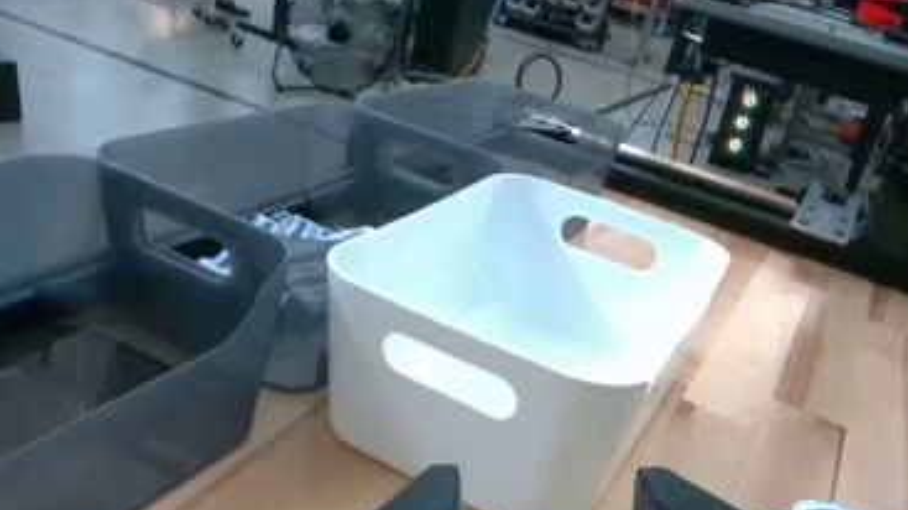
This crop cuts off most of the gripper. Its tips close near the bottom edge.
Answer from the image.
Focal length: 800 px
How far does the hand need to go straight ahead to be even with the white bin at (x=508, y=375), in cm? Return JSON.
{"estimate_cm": 17.2}

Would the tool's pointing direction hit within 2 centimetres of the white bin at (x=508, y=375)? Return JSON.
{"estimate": false}

